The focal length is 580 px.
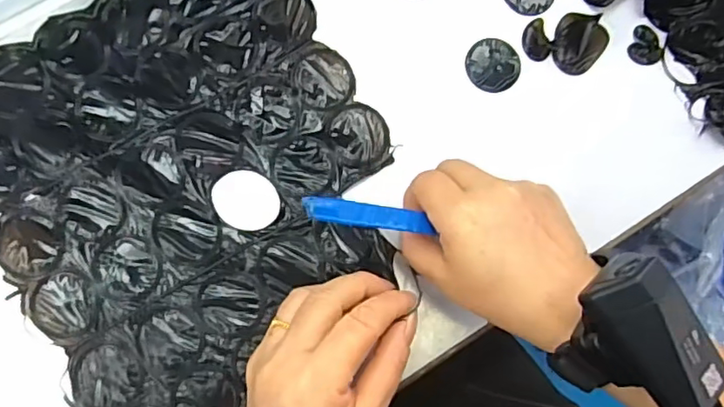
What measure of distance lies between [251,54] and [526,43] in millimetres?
182

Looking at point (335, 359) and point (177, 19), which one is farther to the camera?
point (177, 19)

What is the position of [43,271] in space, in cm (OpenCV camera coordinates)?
(-19.2, 4.1, 34.7)

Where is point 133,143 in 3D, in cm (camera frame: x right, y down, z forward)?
(-14.2, -3.7, 36.1)

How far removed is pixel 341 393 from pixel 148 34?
25.5 centimetres

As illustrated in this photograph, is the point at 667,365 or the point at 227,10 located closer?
the point at 667,365

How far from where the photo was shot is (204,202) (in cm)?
36.1

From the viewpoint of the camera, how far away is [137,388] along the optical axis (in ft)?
1.122

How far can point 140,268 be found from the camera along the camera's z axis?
13.87 inches

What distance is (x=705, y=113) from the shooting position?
0.395 meters

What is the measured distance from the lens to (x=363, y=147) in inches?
14.72

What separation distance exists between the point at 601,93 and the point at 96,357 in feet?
1.188

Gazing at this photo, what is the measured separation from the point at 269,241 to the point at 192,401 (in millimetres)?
106

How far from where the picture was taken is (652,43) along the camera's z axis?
398 millimetres

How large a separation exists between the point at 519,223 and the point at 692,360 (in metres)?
0.095

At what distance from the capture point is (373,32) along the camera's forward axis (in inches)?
15.22

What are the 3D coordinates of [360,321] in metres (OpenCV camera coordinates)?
(-0.001, 0.058, 0.285)

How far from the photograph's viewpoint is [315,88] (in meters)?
0.377

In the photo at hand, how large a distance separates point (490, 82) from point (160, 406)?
29.0 centimetres

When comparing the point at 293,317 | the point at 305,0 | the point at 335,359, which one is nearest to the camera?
the point at 335,359

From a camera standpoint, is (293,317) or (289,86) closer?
(293,317)

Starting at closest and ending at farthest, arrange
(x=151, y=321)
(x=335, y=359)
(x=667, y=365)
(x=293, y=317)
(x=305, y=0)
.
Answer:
(x=667, y=365), (x=335, y=359), (x=293, y=317), (x=151, y=321), (x=305, y=0)

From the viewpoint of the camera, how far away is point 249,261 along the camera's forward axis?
0.358m
